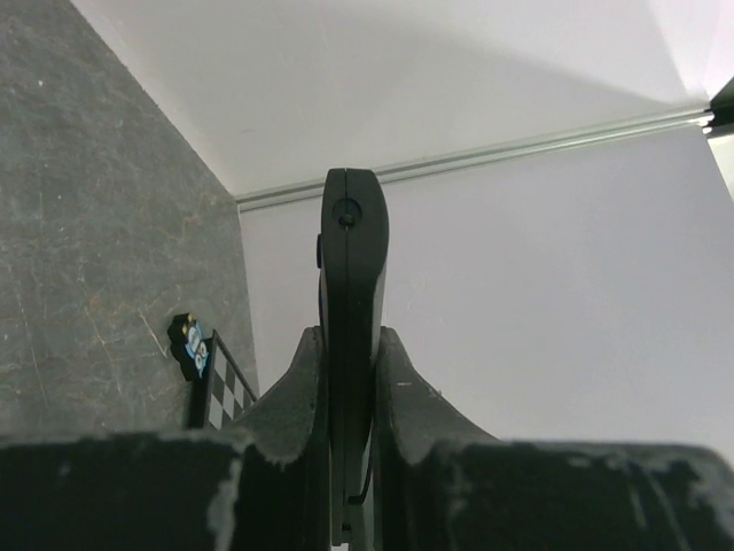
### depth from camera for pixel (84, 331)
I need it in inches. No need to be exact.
I'd estimate 16 in.

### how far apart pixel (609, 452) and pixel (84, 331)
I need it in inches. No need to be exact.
Roughly 17 in in a straight line.

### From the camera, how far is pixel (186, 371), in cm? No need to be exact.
Approximately 57 cm.

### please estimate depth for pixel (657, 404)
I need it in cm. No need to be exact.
Its depth is about 84 cm.

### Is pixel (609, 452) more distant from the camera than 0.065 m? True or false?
false

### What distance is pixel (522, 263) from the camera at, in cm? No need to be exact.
Depth: 93 cm.

